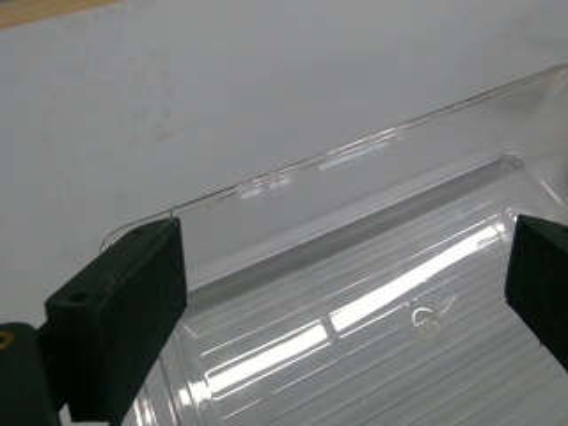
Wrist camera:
### Distance, the ribbed tray floor at (355, 354) to the surface at (199, 341)? Tell me briefly.
It comes to 8.3 cm.

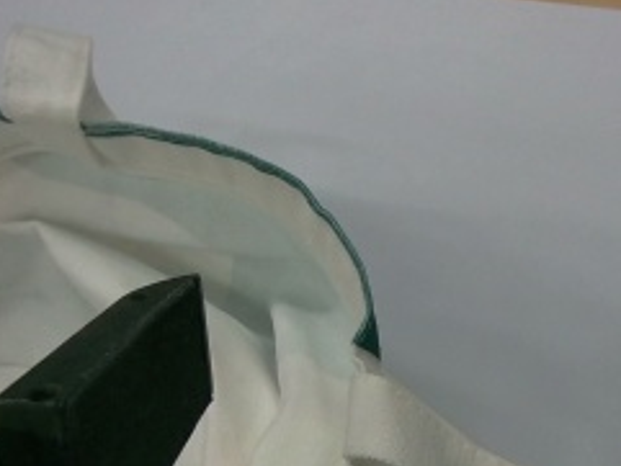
### Distance, the surface at (555, 263) to the surface at (210, 42)? Tell me briefly.
It comes to 30.0 cm.

